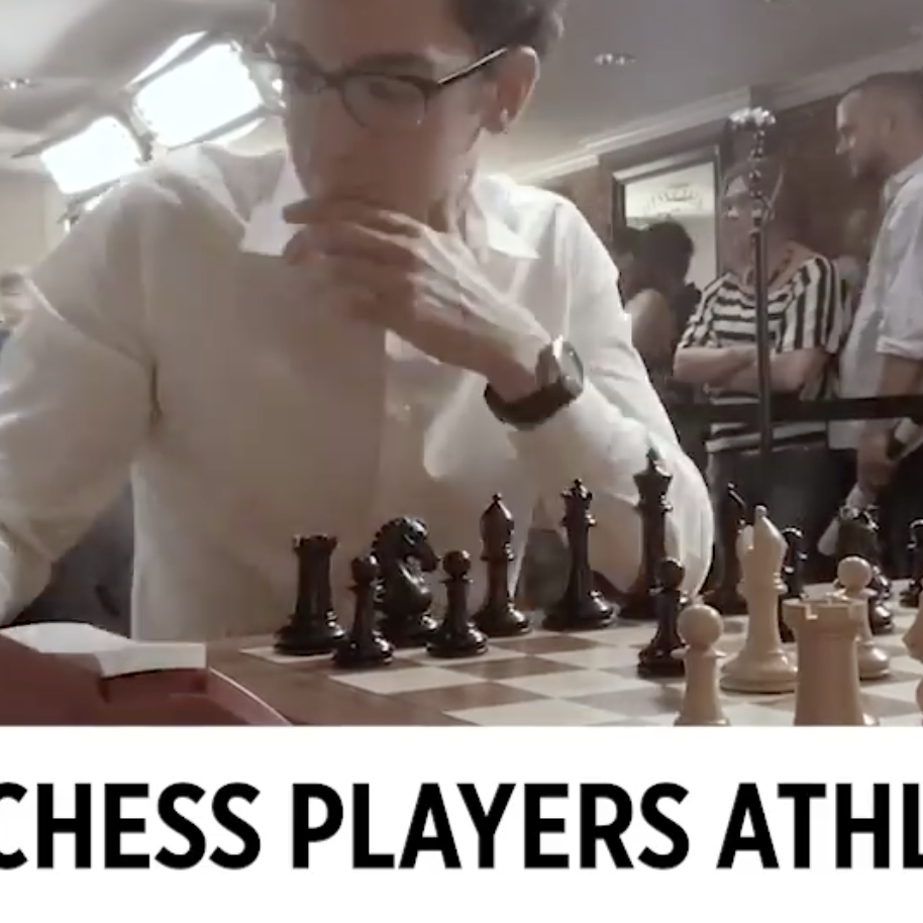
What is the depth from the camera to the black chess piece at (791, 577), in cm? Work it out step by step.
Opposite edges: (794, 526), (791, 640)
True span across the line of sight ≈ 7.3 cm
Apparent span = √((794 - 791)² + (640 - 526)²) = 114 px
Focal length ≈ 1370 px
Distance = focal length · true span / apparent span = 1370 · 7.3 / 114 = 87.7 cm
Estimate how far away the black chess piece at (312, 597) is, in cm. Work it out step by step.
Opposite edges: (309, 534), (309, 656)
True span across the line of sight ≈ 7.3 cm
Apparent span = 656 - 534 = 122 px
Distance = focal length · true span / apparent span = 1370 · 7.3 / 122 = 82.0 cm
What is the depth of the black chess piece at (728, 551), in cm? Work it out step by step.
Opposite edges: (731, 484), (724, 614)
True span across the line of sight ≈ 8.6 cm
Apparent span = √((731 - 724)² + (614 - 484)²) = 130 px
Distance = focal length · true span / apparent span = 1370 · 8.6 / 130 = 90.6 cm
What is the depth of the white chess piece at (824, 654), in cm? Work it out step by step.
Opposite edges: (824, 596), (836, 726)
True span across the line of sight ≈ 4.8 cm
Apparent span = √((836 - 824)² + (726 - 596)²) = 131 px
Distance = focal length · true span / apparent span = 1370 · 4.8 / 131 = 50.2 cm
